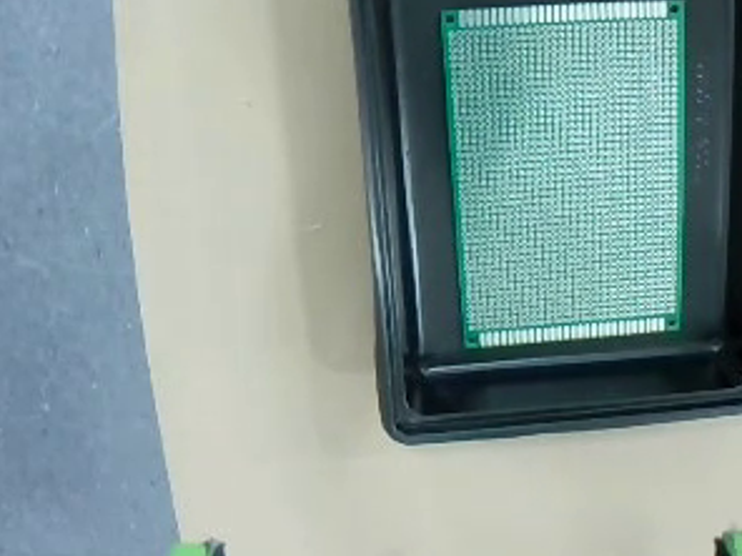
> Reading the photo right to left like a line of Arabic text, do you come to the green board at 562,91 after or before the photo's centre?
Before.
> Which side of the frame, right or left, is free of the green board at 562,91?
Left.
